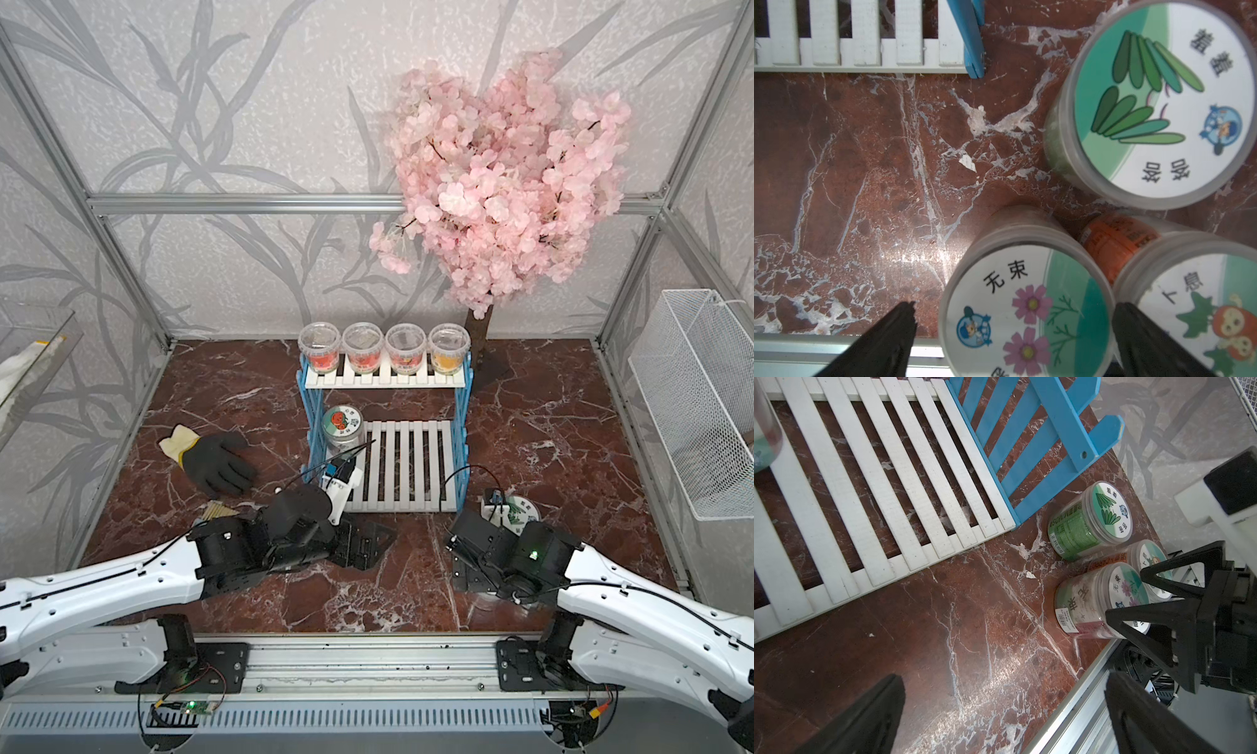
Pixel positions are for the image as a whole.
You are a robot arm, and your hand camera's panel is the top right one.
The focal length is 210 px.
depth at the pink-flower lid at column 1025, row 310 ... 9.7 centimeters.
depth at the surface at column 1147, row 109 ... 8.8 centimeters.
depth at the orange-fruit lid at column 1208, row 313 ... 9.2 centimeters.
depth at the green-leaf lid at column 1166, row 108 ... 8.7 centimeters.
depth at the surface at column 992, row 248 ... 9.7 centimeters.
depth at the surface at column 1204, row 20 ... 8.4 centimeters.
